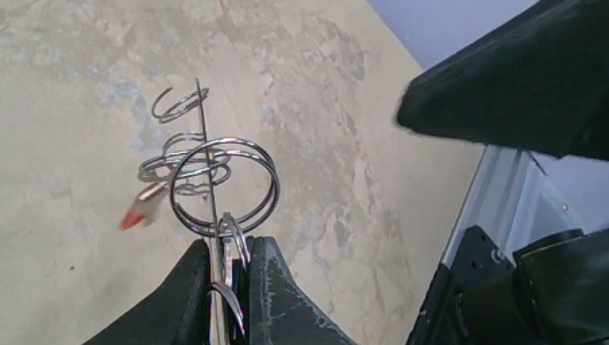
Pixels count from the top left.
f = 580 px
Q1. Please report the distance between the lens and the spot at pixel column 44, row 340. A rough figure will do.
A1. 29 centimetres from the camera.

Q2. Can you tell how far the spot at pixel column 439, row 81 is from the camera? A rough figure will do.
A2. Depth: 14 centimetres.

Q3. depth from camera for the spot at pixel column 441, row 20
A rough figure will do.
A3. I'd estimate 68 centimetres.

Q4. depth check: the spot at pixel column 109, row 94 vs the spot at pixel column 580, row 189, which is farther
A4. The farther one is the spot at pixel column 580, row 189.

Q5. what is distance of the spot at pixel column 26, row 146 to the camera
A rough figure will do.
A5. Roughly 32 centimetres.

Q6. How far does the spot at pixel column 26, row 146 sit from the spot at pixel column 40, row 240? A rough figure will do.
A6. It comes to 6 centimetres.

